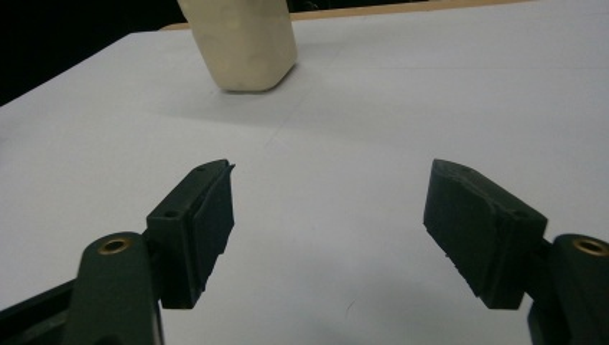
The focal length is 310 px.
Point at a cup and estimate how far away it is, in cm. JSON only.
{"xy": [246, 43], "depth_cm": 28.4}
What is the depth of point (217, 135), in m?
0.286
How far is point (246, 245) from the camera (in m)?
0.189
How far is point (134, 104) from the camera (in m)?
0.381
